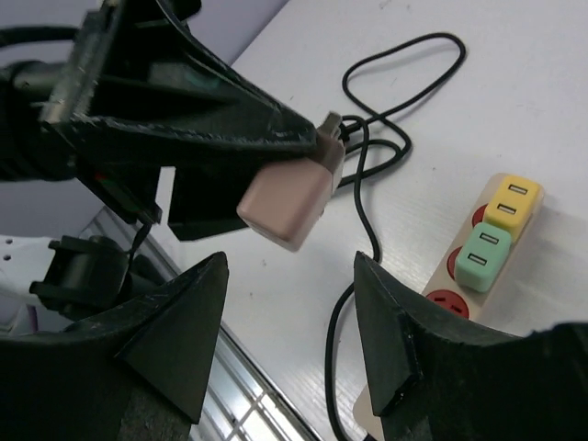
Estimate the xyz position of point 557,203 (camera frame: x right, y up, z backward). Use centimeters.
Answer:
(22.8, 1.4, -31.9)

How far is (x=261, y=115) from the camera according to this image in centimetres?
13.8

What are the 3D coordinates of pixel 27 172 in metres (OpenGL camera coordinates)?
(-0.133, 0.023, -0.173)

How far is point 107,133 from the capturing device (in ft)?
0.399

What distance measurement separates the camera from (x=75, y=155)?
0.454ft

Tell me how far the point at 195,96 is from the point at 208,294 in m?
0.075

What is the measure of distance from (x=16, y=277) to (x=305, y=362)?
0.964 feet

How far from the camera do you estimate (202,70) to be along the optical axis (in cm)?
15.0

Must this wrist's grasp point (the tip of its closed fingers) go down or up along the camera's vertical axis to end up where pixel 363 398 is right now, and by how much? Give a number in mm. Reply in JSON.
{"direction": "down", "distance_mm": 125}

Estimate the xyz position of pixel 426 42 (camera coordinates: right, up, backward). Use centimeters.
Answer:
(17.2, 24.2, -49.2)

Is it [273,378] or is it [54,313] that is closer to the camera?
[273,378]

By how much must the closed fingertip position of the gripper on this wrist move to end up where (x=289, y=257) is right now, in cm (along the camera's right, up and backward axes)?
(-0.8, -2.8, -27.9)

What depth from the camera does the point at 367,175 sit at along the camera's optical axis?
1.380ft

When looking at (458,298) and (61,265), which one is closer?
(458,298)

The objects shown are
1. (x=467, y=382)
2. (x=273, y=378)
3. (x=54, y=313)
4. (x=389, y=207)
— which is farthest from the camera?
(x=54, y=313)

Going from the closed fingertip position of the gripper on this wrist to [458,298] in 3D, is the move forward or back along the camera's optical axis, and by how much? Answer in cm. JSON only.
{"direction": "forward", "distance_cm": 14.1}

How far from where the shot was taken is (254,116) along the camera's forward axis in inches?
5.42

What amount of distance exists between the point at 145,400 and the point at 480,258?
240mm

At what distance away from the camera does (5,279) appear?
344mm

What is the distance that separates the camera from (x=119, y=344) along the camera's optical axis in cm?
6.6

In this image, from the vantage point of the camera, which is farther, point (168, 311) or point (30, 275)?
point (30, 275)

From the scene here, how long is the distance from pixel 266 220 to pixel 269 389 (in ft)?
0.934

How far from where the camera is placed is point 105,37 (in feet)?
0.461

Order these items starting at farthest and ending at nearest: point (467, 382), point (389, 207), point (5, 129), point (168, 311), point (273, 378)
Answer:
point (389, 207) → point (273, 378) → point (5, 129) → point (168, 311) → point (467, 382)

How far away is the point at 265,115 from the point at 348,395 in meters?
0.278

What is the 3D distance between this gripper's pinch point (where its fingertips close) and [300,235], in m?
0.016
